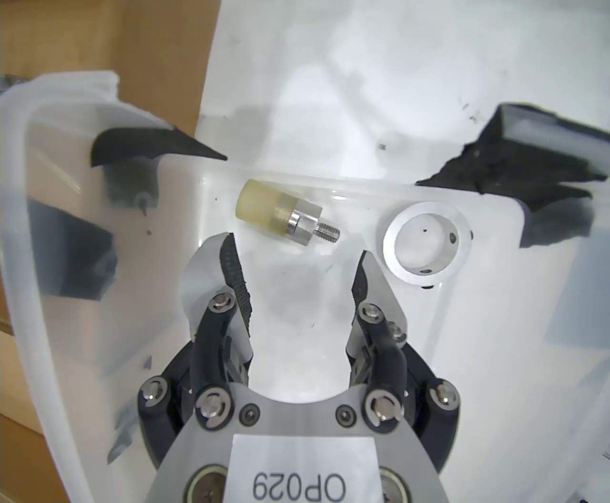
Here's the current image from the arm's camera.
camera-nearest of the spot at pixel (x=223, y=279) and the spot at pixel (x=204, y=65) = the spot at pixel (x=223, y=279)
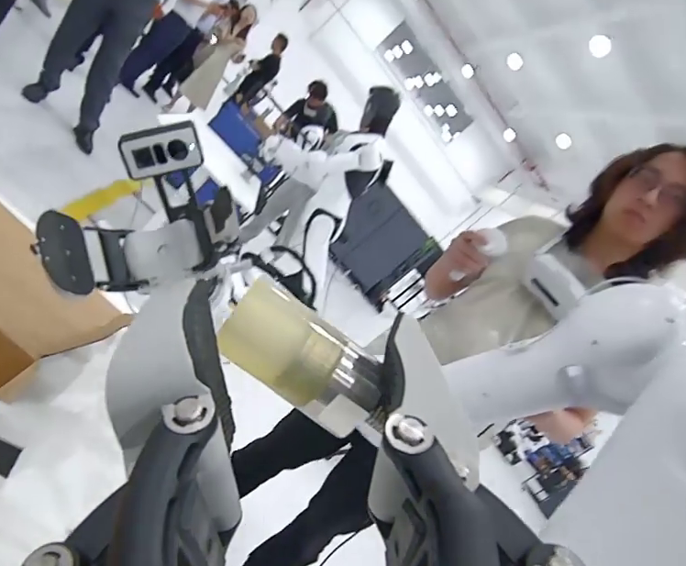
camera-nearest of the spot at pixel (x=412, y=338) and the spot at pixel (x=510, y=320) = the spot at pixel (x=412, y=338)
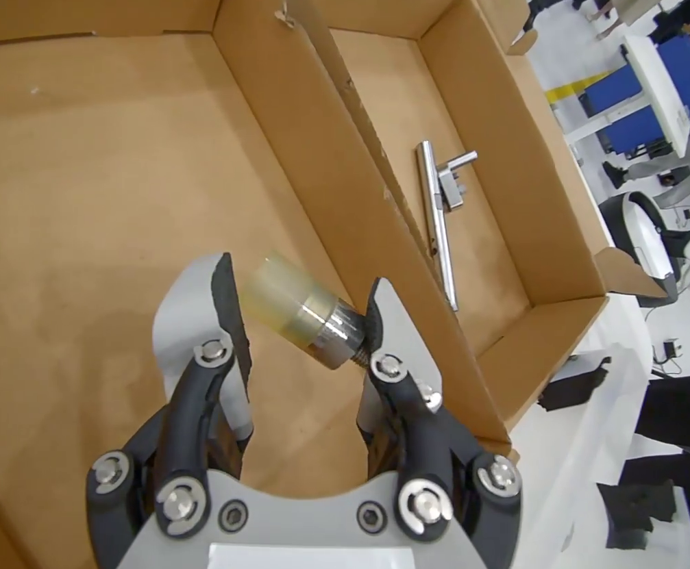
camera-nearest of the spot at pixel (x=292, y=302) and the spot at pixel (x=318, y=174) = the spot at pixel (x=292, y=302)
